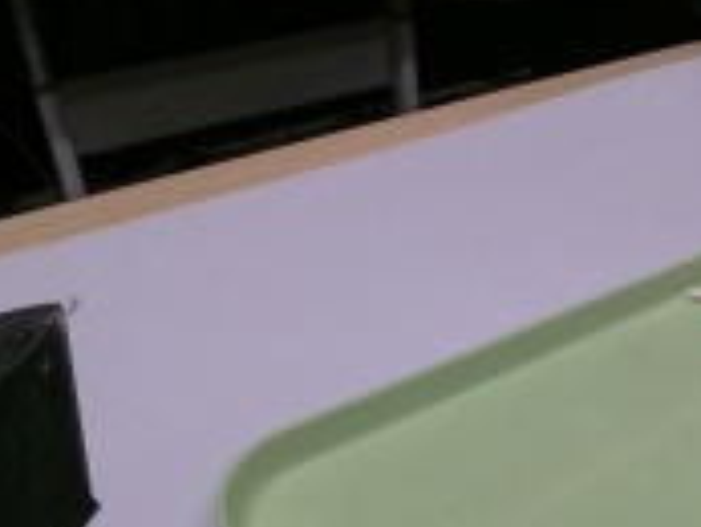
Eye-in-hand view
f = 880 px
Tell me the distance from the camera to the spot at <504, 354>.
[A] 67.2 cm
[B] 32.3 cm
[B] 32.3 cm
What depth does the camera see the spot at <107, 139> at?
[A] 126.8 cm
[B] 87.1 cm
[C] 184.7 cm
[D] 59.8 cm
[C] 184.7 cm
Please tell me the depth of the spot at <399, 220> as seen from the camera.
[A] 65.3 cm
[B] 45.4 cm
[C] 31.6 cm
[B] 45.4 cm
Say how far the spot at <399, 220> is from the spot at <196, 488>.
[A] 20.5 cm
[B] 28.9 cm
[A] 20.5 cm
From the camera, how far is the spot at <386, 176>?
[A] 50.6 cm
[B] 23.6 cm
[A] 50.6 cm
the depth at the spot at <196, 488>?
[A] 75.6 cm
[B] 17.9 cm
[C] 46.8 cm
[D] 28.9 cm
[D] 28.9 cm
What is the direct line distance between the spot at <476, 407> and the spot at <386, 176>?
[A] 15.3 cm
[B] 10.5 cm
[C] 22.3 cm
[C] 22.3 cm
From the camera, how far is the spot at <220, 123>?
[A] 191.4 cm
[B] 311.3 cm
[A] 191.4 cm
